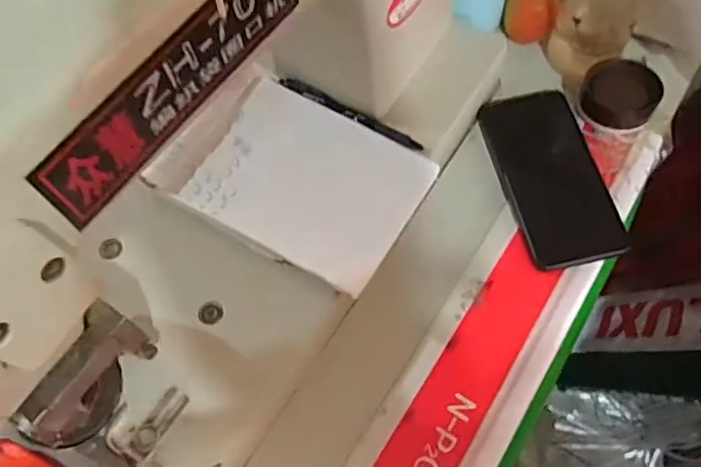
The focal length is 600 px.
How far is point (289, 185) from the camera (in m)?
0.46
